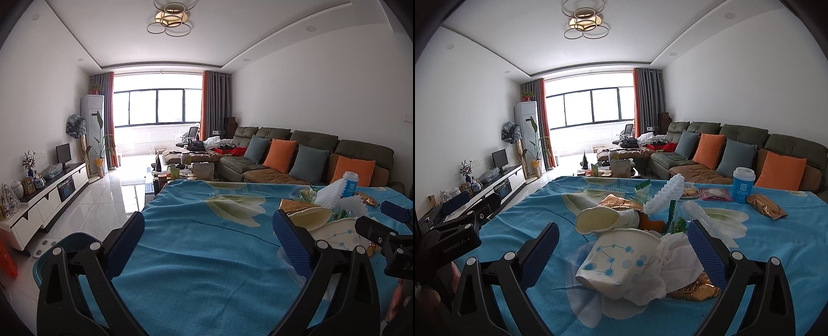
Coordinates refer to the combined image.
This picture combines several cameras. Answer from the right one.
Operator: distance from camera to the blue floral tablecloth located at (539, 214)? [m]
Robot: I'd estimate 0.328 metres.
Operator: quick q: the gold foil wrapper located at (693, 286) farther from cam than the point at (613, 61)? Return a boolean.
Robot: False
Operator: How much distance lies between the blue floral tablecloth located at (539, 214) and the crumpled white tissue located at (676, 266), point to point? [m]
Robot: My estimate is 0.311 metres.
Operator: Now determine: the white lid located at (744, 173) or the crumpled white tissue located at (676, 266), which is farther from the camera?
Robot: The white lid, it's more distant.
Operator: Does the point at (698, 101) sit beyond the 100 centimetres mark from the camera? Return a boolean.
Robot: True
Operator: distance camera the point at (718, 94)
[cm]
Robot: The camera is 179.4 centimetres from the point at (718, 94).
